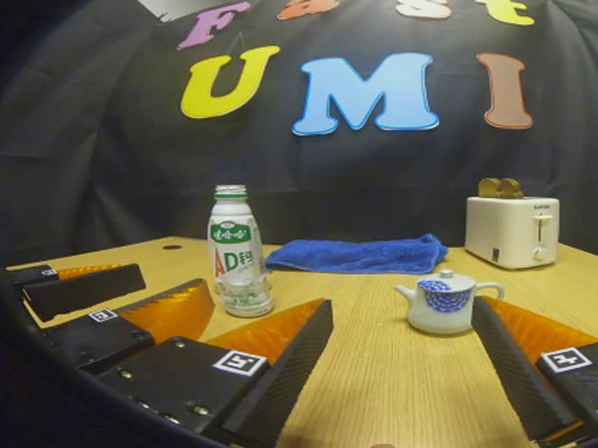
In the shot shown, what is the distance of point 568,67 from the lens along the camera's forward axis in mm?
442

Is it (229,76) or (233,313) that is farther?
(229,76)

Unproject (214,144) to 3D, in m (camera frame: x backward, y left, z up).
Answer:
(-0.781, 0.249, 0.247)

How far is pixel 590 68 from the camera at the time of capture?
379 millimetres

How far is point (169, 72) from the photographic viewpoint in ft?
2.773

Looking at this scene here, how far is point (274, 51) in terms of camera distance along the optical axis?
28.48 inches

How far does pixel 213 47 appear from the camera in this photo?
0.793m

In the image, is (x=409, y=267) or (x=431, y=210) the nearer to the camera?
(x=409, y=267)

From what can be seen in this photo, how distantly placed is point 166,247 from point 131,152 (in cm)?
39.8

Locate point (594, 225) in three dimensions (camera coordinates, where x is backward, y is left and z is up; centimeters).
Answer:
(-46.0, -73.8, -0.8)

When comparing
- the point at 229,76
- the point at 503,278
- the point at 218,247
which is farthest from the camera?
the point at 229,76

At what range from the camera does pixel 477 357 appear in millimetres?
194

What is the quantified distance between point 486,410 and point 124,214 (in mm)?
1047

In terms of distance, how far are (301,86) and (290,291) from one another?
581 mm

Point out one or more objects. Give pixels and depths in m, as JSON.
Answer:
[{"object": "bottle", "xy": [233, 251], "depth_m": 0.312}, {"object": "white toaster", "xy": [511, 232], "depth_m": 0.397}, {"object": "blue towel", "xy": [356, 254], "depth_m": 0.537}, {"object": "teapot", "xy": [445, 301], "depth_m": 0.242}]

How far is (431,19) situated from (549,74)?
15.37 inches

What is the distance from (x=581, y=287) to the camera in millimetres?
260

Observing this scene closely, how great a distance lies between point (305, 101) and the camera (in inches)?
27.23
